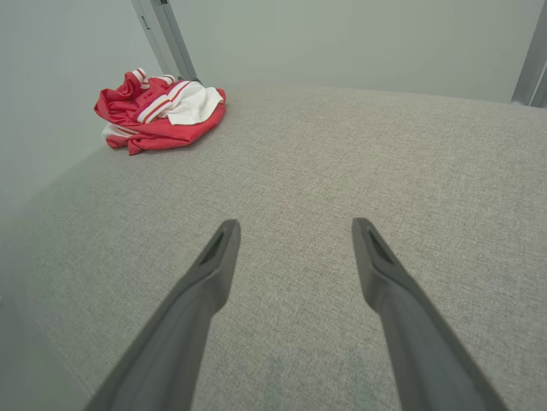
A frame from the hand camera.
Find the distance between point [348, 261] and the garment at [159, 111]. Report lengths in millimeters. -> Looks like 324mm.
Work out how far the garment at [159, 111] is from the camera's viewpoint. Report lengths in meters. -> 0.386m or so.
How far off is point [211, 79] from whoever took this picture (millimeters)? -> Its depth is about 1010mm.
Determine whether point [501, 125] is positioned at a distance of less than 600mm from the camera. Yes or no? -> Yes
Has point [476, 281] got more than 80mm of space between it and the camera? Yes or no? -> Yes
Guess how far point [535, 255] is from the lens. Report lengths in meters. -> Approximately 0.177m.
